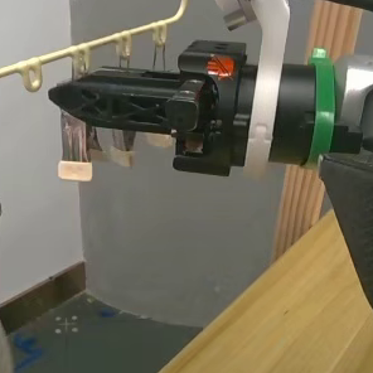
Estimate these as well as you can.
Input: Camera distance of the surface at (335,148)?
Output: 20.4 centimeters.
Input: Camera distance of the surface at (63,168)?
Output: 24.8 centimeters.
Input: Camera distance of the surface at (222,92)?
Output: 20.3 centimeters.
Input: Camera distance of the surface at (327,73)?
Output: 21.0 centimeters.
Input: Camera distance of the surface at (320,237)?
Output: 54.3 centimeters.
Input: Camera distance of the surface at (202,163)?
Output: 21.7 centimeters.
